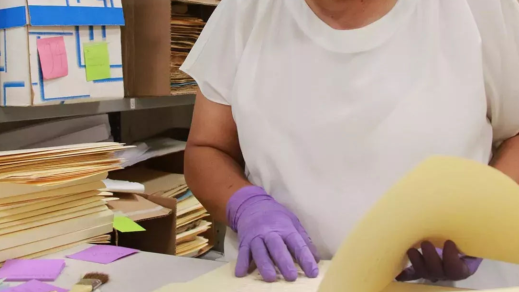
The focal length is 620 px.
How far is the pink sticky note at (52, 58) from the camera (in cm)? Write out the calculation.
Opposite edges: (49, 37), (55, 79)
True size ~ 10.0 cm
Size in the image = sqrt((55 - 49)**2 + (79 - 37)**2) = 42 px
Depth = focal length * true size / size in the image = 620 * 10.0 / 42 = 147.6 cm
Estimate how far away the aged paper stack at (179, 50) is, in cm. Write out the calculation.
Opposite edges: (188, 14), (181, 94)
True size ~ 25.7 cm
Size in the image = sqrt((188 - 181)**2 + (94 - 14)**2) = 80 px
Depth = focal length * true size / size in the image = 620 * 25.7 / 80 = 199.2 cm
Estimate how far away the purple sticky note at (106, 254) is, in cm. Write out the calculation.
Opposite edges: (66, 257), (138, 251)
True size ~ 12.8 cm
Size in the image = sqrt((138 - 66)**2 + (257 - 251)**2) = 72 px
Depth = focal length * true size / size in the image = 620 * 12.8 / 72 = 110.2 cm
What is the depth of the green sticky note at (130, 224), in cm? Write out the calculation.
Opposite edges: (112, 221), (145, 230)
True size ~ 7.3 cm
Size in the image = sqrt((145 - 112)**2 + (230 - 221)**2) = 34 px
Depth = focal length * true size / size in the image = 620 * 7.3 / 34 = 133.1 cm
